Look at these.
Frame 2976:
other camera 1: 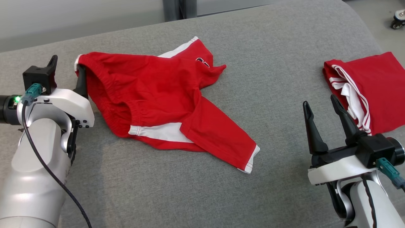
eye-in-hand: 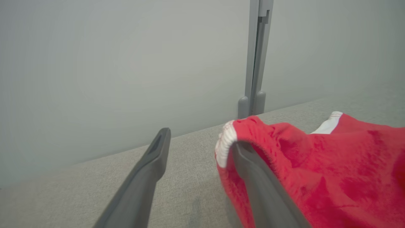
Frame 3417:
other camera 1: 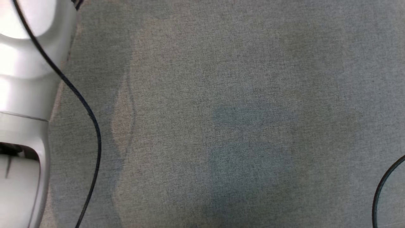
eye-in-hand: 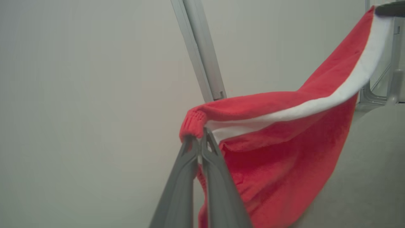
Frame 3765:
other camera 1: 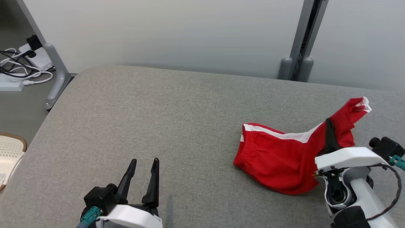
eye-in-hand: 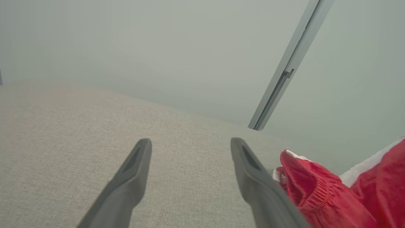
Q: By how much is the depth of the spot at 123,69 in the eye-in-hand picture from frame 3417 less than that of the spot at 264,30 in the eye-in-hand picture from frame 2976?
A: 15.2 cm
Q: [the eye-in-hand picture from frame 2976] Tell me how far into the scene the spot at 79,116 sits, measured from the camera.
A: 43.3 cm
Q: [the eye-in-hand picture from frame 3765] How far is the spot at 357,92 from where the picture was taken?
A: 77.9 cm
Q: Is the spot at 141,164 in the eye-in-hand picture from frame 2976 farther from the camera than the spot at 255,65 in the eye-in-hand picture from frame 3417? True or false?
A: false
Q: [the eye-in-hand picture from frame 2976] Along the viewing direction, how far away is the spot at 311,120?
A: 25.2 cm
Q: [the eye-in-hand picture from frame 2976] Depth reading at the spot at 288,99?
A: 64.0 cm
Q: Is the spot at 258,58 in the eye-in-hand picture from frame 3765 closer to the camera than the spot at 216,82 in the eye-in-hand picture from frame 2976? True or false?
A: false
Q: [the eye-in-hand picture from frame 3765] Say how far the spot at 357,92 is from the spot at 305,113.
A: 20.3 cm
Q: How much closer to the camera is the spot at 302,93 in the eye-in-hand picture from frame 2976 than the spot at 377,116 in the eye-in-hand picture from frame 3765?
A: 17.6 cm
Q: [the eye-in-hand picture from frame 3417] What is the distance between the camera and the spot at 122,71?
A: 30.8 cm
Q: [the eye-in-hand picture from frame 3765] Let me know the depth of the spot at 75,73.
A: 67.0 cm
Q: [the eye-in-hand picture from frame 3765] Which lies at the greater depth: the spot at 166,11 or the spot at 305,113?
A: the spot at 305,113
